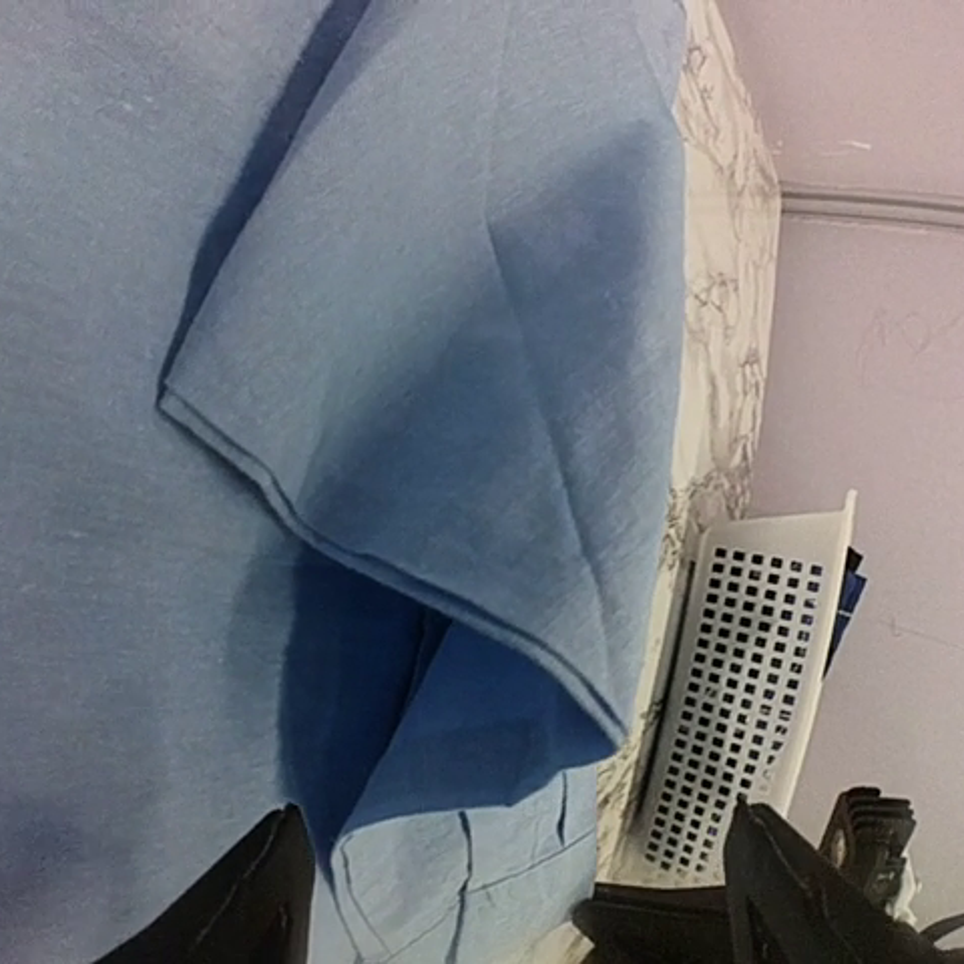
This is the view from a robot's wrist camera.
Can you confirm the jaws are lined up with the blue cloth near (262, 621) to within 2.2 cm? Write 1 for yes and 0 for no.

0

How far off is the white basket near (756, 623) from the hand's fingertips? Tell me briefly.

35.7 cm away.

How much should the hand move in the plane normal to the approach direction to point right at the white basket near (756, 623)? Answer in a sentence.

Move the gripper 15.5 cm to the right and 16.0 cm down.

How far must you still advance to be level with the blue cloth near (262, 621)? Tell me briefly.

Around 4.7 cm to go.

